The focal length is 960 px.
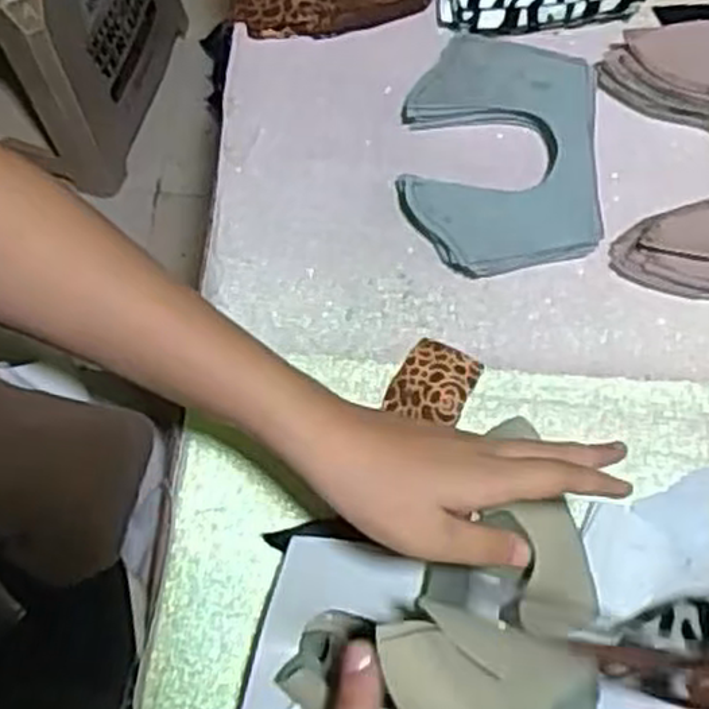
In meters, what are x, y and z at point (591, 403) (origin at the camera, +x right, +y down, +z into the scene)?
(0.140, 0.028, 0.583)

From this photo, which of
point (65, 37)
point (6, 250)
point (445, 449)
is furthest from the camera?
point (65, 37)

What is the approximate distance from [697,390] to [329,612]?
0.254m

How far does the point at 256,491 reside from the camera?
56.3 centimetres

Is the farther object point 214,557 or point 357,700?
point 214,557

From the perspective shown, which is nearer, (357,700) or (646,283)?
(357,700)

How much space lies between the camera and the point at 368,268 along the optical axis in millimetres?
601

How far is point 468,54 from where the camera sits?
2.023ft

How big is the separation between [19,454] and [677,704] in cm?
35.9

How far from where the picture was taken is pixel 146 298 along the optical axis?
40.7 centimetres

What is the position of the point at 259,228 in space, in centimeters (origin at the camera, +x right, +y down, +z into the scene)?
(-6.0, -8.0, 60.3)

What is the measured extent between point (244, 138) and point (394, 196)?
10.5cm

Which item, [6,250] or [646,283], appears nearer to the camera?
[6,250]

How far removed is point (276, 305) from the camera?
1.934ft

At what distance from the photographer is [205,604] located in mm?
544

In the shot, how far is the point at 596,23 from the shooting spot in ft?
2.107

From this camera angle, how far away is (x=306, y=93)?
63.1 centimetres

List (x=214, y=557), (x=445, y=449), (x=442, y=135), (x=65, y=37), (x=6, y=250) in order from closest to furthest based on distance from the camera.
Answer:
(x=6, y=250) < (x=445, y=449) < (x=214, y=557) < (x=442, y=135) < (x=65, y=37)

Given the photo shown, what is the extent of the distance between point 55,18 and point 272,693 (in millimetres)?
846

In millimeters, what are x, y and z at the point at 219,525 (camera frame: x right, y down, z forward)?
(-77, 96, 556)

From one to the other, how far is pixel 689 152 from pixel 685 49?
7.2 centimetres

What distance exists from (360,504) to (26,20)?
82.8 cm

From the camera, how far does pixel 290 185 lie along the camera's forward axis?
2.012 ft
